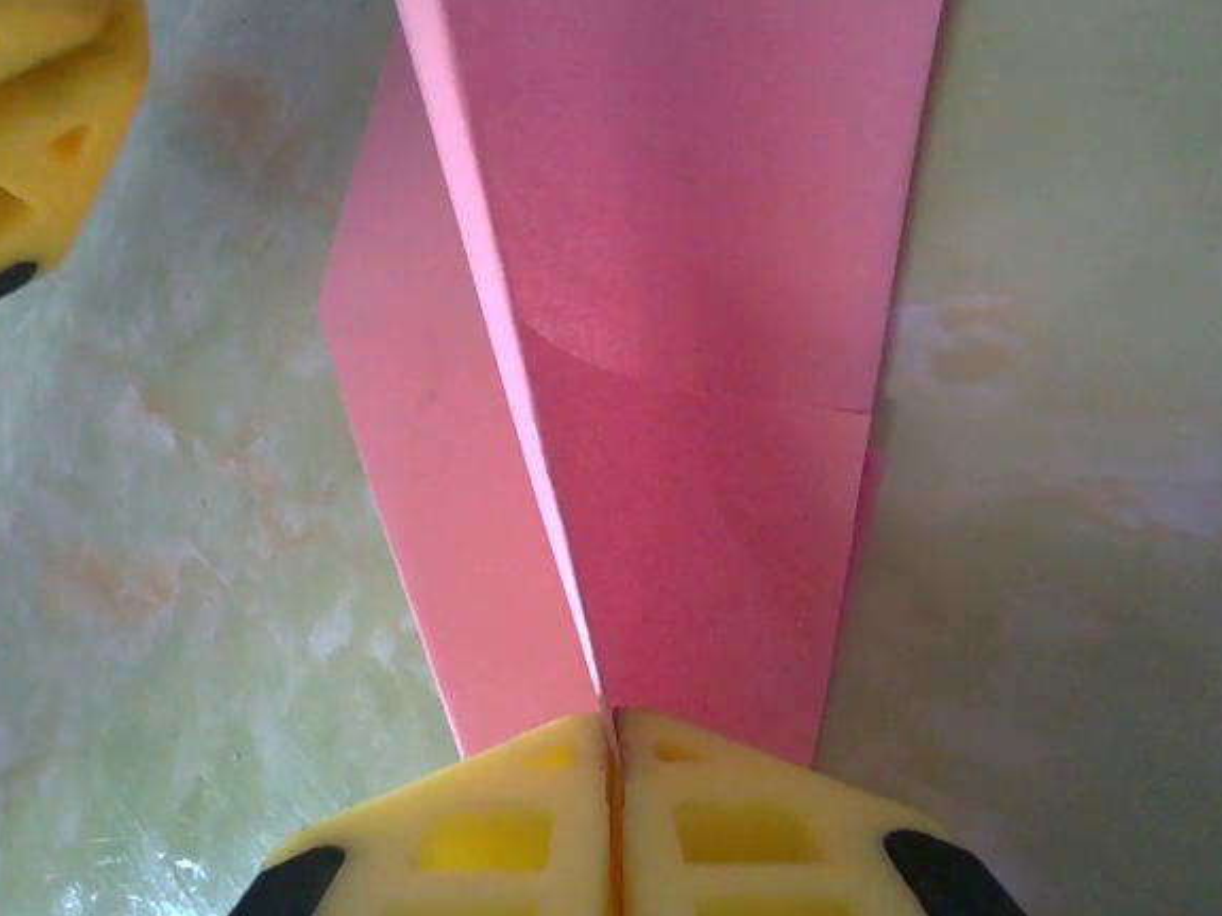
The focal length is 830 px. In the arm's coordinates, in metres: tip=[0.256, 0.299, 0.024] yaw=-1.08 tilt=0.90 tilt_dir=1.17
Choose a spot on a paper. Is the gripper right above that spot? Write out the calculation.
Paper: at (719, 232)
Where the gripper would land: (671, 735)
Error right in the picture ≈ 0.011 m
Error up in the picture ≈ 0.063 m
Picture right, in the arm's axes = (cos(yaw), sin(yaw)) = (cos(-1.08), sin(-1.08)) = (0.471, -0.882)
Picture up, in the arm's axes = (-sin(yaw), cos(yaw)) = (0.882, 0.471)
Move = error right · picture right + error up · picture up = 0.011 · (0.471, -0.882) + 0.063 · (0.882, 0.471) = (0.061, 0.020) m
New position = tip + move = (0.256, 0.299) + (0.061, 0.020) = (0.317, 0.319) m
Length of the move = √(0.061² + 0.020²) = 0.064 m
Lined up (within 0.02 m)? 0.064 ≥ 0.02, so no
